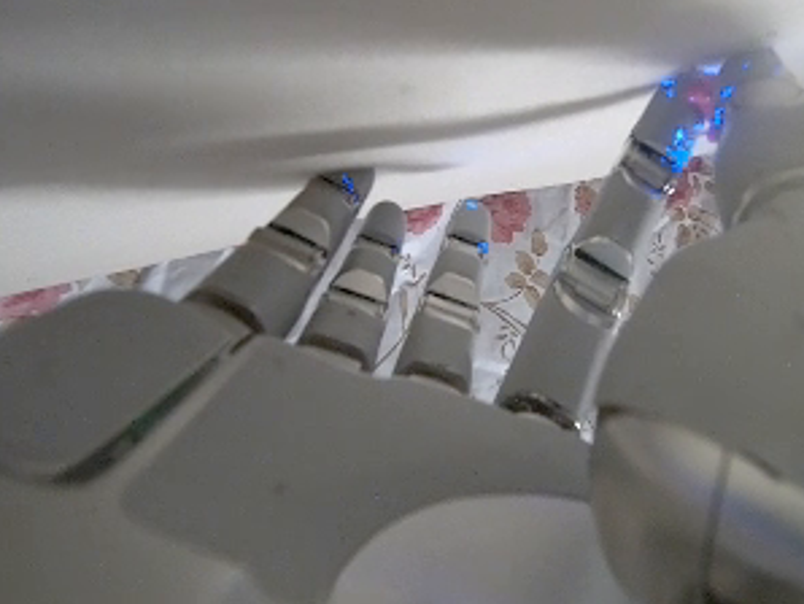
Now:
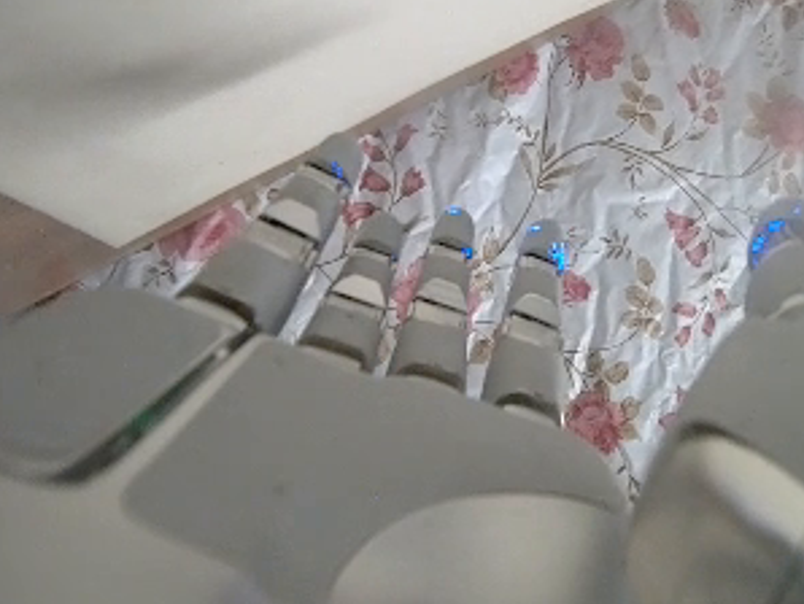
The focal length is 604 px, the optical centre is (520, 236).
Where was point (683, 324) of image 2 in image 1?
hidden
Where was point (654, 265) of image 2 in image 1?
hidden
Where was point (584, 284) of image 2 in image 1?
hidden
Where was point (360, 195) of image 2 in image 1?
hidden
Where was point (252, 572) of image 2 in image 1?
on the gripper
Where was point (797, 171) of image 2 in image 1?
hidden
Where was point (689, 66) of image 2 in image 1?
hidden
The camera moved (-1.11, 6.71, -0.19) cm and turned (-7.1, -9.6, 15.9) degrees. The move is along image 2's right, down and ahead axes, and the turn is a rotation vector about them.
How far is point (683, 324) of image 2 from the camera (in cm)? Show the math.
In image 1: hidden, so can't triangulate
Estimated depth ≈ 57.7 cm
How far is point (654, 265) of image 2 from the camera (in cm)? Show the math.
In image 1: hidden, so can't triangulate
Estimated depth ≈ 57.4 cm
